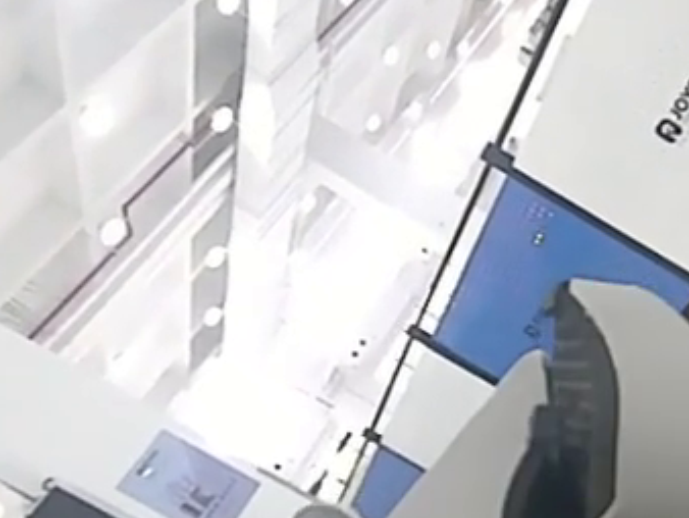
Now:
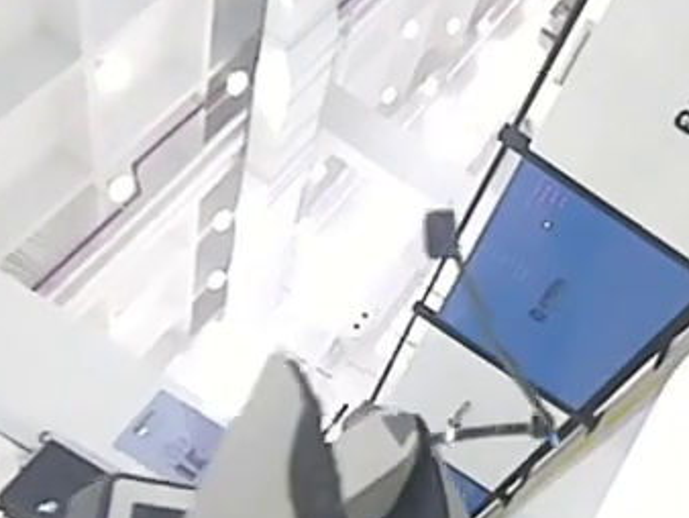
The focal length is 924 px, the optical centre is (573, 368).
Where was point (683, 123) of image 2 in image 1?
[664, 132]
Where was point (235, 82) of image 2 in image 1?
[220, 119]
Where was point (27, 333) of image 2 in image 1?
[26, 381]
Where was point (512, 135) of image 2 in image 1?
[496, 154]
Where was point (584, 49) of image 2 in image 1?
[561, 64]
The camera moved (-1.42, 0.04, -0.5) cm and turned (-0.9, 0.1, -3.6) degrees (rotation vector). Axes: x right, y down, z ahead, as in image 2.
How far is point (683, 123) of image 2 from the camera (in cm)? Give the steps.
In image 1: (664, 132)
Lens distortion: small
With the camera's turn undone = (664, 132) rotated by (0.9, -0.1, 3.6) degrees = (678, 123)
Disparity in x = 678 - 683 = -5 px, too small to triangulate
Depth ~ 304.3 cm
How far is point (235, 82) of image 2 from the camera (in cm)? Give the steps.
In image 1: (220, 119)
Lens distortion: small
With the camera's turn undone = (220, 119) rotated by (0.9, -0.1, 3.6) degrees = (233, 81)
Disparity in x = 233 - 235 = -2 px, too small to triangulate
Depth ~ 857.1 cm
